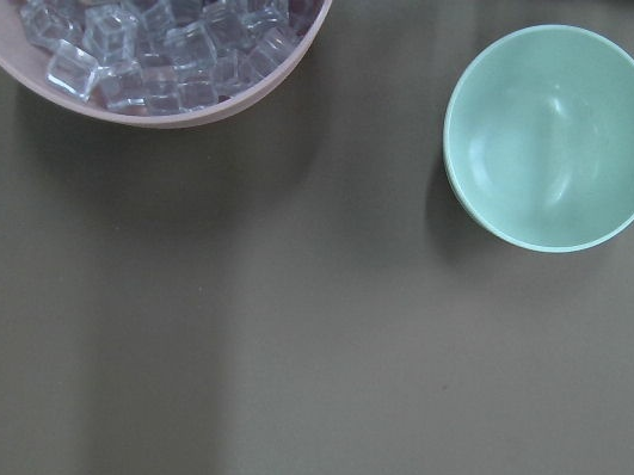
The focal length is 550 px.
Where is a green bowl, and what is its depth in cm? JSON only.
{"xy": [554, 125], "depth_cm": 37.5}
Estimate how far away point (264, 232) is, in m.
0.370
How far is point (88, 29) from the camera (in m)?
0.305
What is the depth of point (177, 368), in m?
0.367
